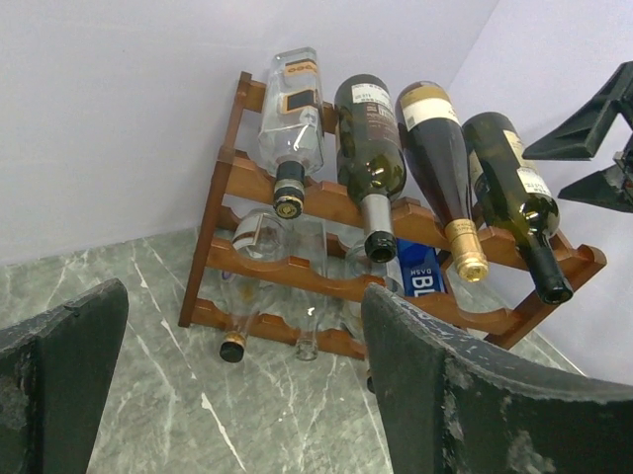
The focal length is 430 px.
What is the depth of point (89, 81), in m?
0.483
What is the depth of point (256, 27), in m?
0.549
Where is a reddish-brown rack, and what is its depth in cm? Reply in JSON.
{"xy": [238, 178], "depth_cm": 41.9}
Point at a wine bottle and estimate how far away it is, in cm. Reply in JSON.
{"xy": [370, 162], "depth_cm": 44.8}
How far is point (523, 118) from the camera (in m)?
0.759
